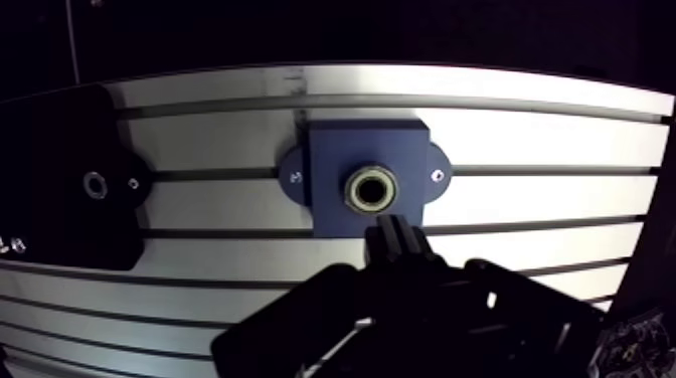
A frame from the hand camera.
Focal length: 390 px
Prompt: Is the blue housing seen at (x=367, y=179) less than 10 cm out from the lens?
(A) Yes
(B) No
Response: (B)

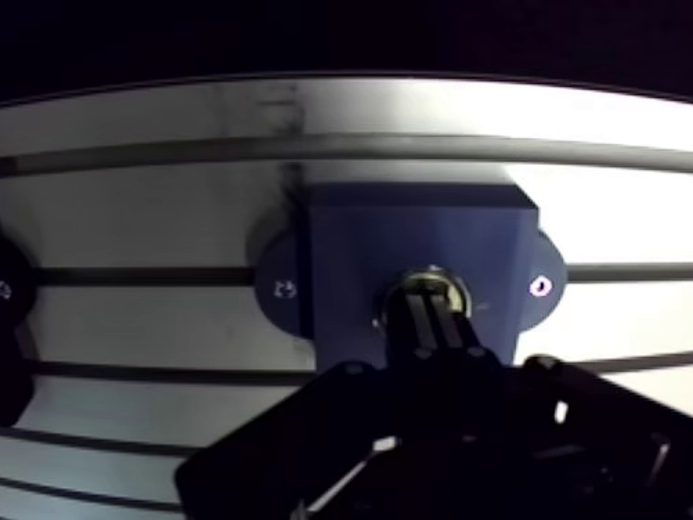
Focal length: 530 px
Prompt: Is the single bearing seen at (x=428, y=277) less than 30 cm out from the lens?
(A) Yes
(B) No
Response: (A)

